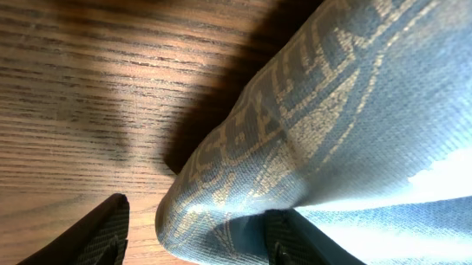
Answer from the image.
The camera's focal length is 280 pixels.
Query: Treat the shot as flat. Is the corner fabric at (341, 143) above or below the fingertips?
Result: above
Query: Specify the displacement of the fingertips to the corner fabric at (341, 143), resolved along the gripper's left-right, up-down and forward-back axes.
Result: right by 4.0 centimetres, up by 3.0 centimetres, back by 0.6 centimetres
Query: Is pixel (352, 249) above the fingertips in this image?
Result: no
